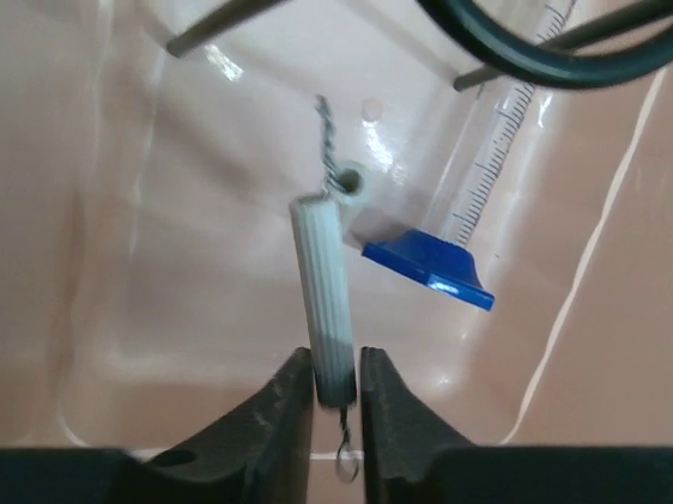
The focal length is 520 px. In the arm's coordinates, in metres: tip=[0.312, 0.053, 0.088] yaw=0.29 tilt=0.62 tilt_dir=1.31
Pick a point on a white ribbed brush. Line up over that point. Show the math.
White ribbed brush: pixel (325, 275)
Going straight down, the gripper lands at: (285, 283)
Offset right in the image ≈ -0.010 m (measured in the arm's xy plane; from this camera angle, the point appears right of the landing spot)
Offset up in the image ≈ 0.032 m
Image right, in the arm's axes = (cos(yaw), sin(yaw)) = (cos(0.29), sin(0.29)) = (0.958, 0.286)
Image up, in the arm's axes = (-sin(yaw), cos(yaw)) = (-0.286, 0.958)
Move = offset right · image right + offset up · image up = -0.010 · (0.958, 0.286) + 0.032 · (-0.286, 0.958) = (-0.019, 0.028) m
Goal = tip + move = (0.312, 0.053) + (-0.019, 0.028) = (0.293, 0.081) m
Distance to move = √((-0.019)² + 0.028²) = 0.034 m
Lined up to begin with (within 0.02 m)? 0.034 ≥ 0.02, so no
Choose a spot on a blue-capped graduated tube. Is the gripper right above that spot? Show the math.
Blue-capped graduated tube: pixel (430, 265)
Going straight down, the gripper lands at: (285, 283)
Offset right in the image ≈ 0.044 m
Offset up in the image ≈ 0.014 m
Image right, in the arm's axes = (cos(yaw), sin(yaw)) = (cos(0.29), sin(0.29)) = (0.958, 0.286)
Image up, in the arm's axes = (-sin(yaw), cos(yaw)) = (-0.286, 0.958)
Move = offset right · image right + offset up · image up = 0.044 · (0.958, 0.286) + 0.014 · (-0.286, 0.958) = (0.038, 0.026) m
Goal = tip + move = (0.312, 0.053) + (0.038, 0.026) = (0.350, 0.079) m
Distance to move = √(0.038² + 0.026²) = 0.046 m
Lined up (within 0.02 m)? 0.046 ≥ 0.02, so no
